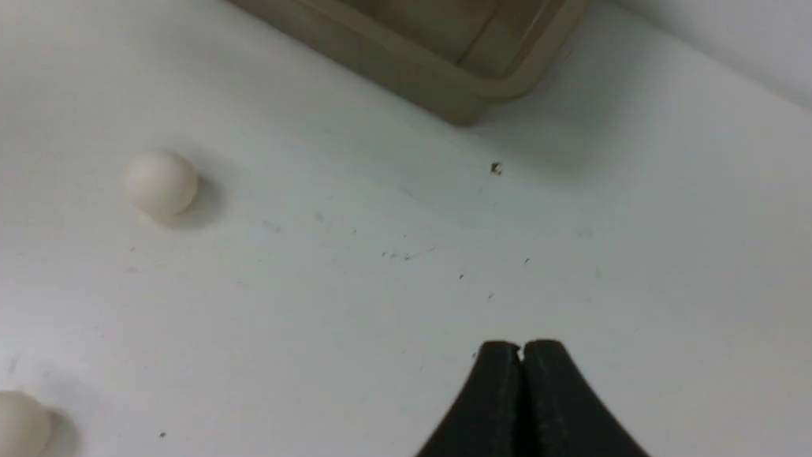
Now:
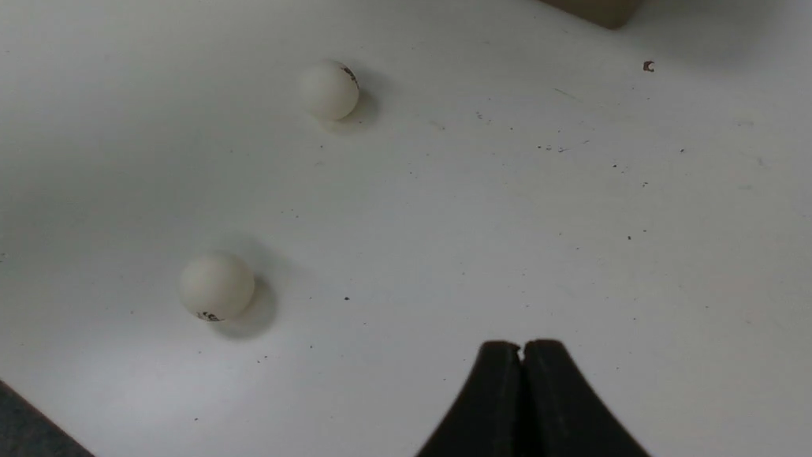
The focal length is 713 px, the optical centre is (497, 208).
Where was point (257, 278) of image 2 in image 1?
[53, 415]
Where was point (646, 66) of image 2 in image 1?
[494, 168]
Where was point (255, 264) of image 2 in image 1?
[52, 395]
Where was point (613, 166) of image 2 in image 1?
[460, 277]
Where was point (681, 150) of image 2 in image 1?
[526, 262]
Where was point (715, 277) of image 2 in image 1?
hidden
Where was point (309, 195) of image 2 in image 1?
[120, 308]
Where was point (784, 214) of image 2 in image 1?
[617, 331]
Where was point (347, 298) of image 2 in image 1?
[163, 434]
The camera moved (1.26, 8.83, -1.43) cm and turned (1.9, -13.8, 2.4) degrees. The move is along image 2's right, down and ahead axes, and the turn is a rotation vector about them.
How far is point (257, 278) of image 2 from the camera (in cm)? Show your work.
Match in image 1: (53, 415)
Lens distortion: small
Without the rotation = (53, 415) rotated by (-1.9, 13.8, -2.4) degrees = (269, 431)
Shift in y = 431 - 278 = 153 px
Pixels from centre = 431 - 208 = 223 px
Depth = (focal length * move down - pixels from centre * move ahead) / shift = (713 * 8.83 - 223 * (-1.43)) / 153 = (6295.79 - (-318.89)) / 153 = 6614.68 / 153 = 43.2 cm
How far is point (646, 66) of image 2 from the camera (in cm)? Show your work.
Match in image 1: (494, 168)
Lens distortion: small
Without the rotation = (494, 168) rotated by (-1.9, 13.8, -2.4) degrees = (668, 187)
Shift in y = 187 - 66 = 121 px
Pixels from centre = 187 - 208 = -21 px
Depth = (focal length * move down - pixels from centre * move ahead) / shift = (713 * 8.83 - (-21) * (-1.43)) / 121 = (6295.79 - 30.03) / 121 = 6265.76 / 121 = 51.8 cm
